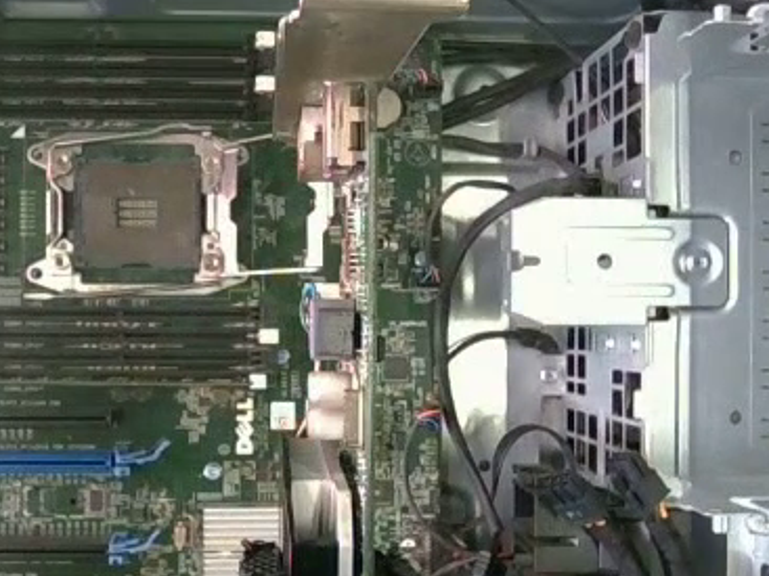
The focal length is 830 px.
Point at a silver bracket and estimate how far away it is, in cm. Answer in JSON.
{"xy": [598, 262], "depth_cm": 31.2}
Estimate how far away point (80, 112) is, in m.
0.383
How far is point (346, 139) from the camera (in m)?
0.146
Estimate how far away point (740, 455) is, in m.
0.312
